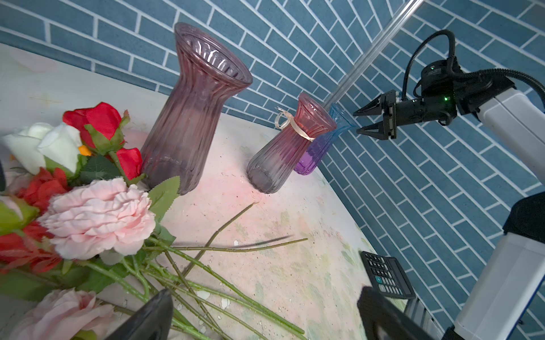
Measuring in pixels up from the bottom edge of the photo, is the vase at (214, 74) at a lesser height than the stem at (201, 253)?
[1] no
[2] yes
[1] no

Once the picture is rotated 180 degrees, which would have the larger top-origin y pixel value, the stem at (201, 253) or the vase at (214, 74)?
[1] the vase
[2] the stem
[1] the vase

